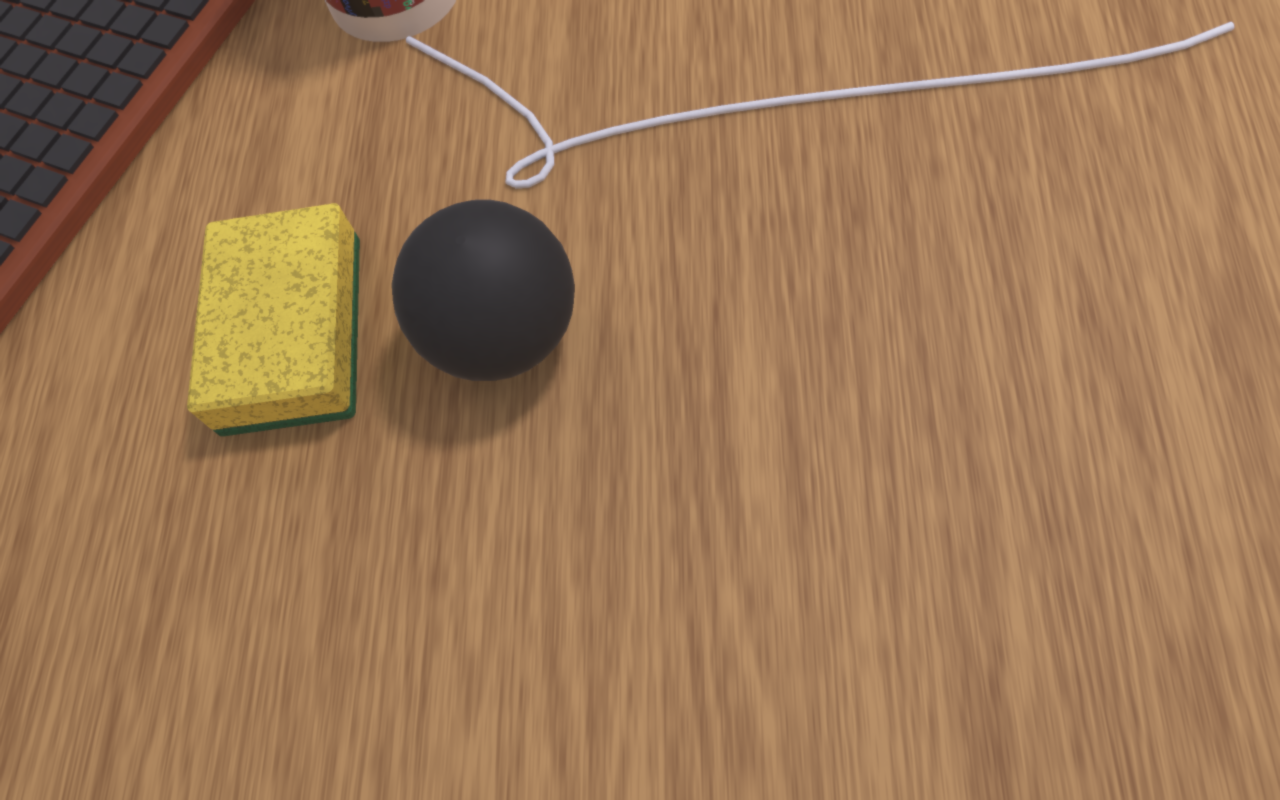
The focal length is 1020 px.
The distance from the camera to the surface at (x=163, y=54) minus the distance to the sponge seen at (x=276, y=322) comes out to eight centimetres.
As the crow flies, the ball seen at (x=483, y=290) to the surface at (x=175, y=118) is twenty-three centimetres.
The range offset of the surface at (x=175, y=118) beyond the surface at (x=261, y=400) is ten centimetres.
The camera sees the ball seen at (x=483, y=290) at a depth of thirty-five centimetres.
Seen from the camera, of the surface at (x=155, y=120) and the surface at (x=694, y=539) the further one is the surface at (x=155, y=120).
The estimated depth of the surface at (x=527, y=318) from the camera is thirty-five centimetres.
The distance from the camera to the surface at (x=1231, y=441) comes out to thirty-six centimetres.
